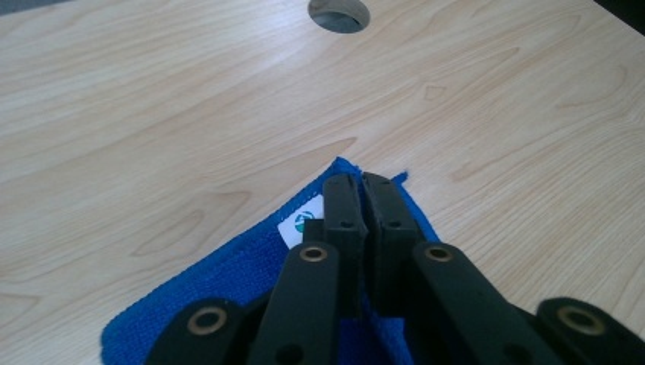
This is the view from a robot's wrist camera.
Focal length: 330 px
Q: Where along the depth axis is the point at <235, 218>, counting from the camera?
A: 16.8 centimeters.
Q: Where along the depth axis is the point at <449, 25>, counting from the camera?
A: 27.1 centimeters.
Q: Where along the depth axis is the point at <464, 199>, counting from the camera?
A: 19.2 centimeters.
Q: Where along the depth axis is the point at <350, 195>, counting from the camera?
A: 9.9 centimeters.
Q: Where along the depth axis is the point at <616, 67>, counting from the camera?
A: 27.6 centimeters.
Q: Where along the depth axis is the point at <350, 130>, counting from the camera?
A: 20.5 centimeters.
